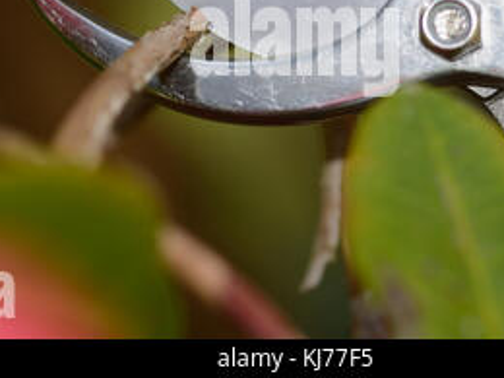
Q: Order the metal rivet at (450, 24) and the cut twig at (123, 88) by distance to the camera: which is closest?
(A) the cut twig (B) the metal rivet
A: (A) the cut twig
Q: Order the green leaf at (450, 227) and the spot at (225, 33) by distance to the camera: which is closest?
(A) the spot at (225, 33) (B) the green leaf at (450, 227)
A: (B) the green leaf at (450, 227)
Q: Order the spot at (371, 61) and the spot at (74, 225) by distance to the camera: which is closest?
(A) the spot at (371, 61) (B) the spot at (74, 225)
A: (B) the spot at (74, 225)
Q: Guess how far the spot at (499, 183) is from the lens.
(A) 185 mm (B) 290 mm
A: (A) 185 mm
Q: Calculate the distance from the green leaf at (450, 227) to the cut twig at (123, 88).
(A) 89 mm (B) 45 mm (C) 22 mm
A: (B) 45 mm
